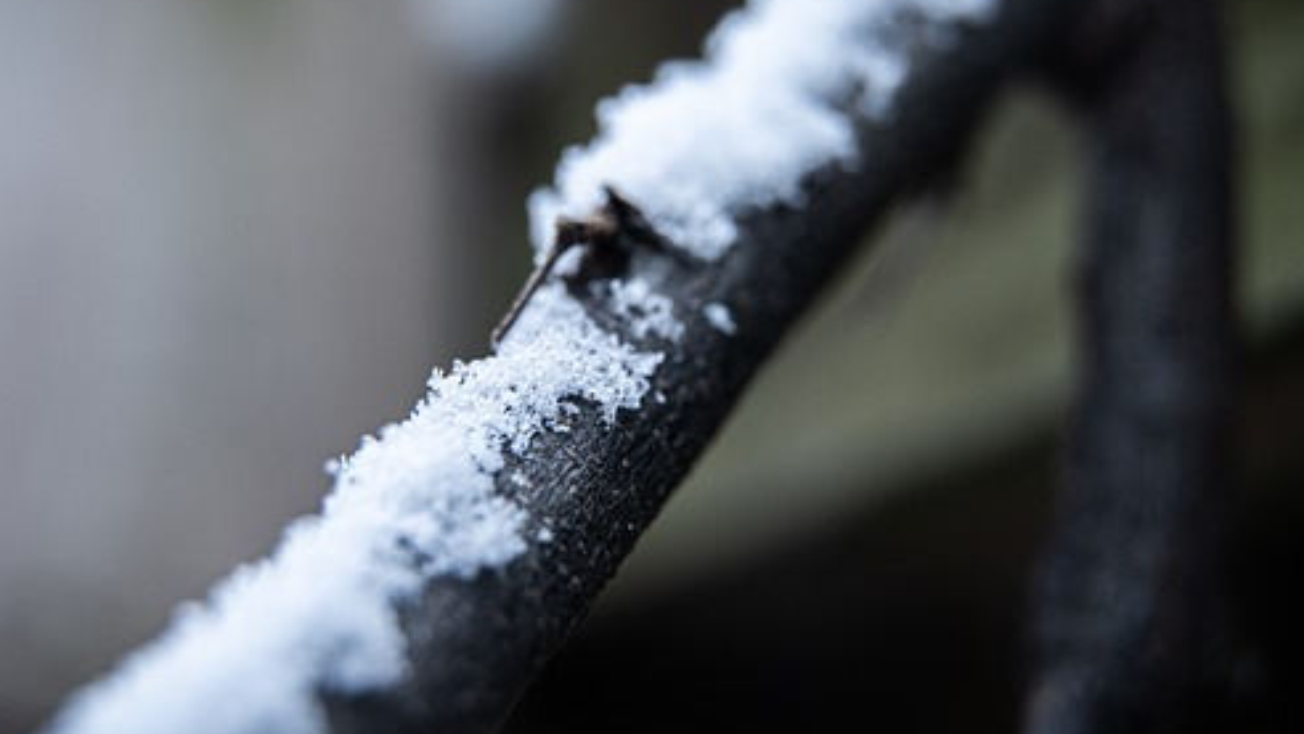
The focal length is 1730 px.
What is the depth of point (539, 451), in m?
0.11
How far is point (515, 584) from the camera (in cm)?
11.1
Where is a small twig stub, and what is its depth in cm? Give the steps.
Position in the image: (595, 247)
Endpoints: (491, 335), (640, 210)
Size in the image = sqrt((640 - 491)^2 + (335 - 210)^2) = 194 px
Physical size: about 1.4 cm
Depth = focal length * physical size / size in the image = 1730 * 1.4 / 194 = 12.5 cm
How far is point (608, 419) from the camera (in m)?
0.12
